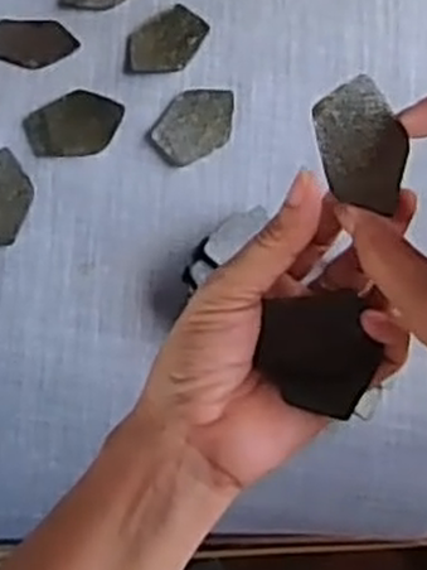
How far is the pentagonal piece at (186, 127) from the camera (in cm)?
54.9
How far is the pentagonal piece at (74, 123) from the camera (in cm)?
53.9
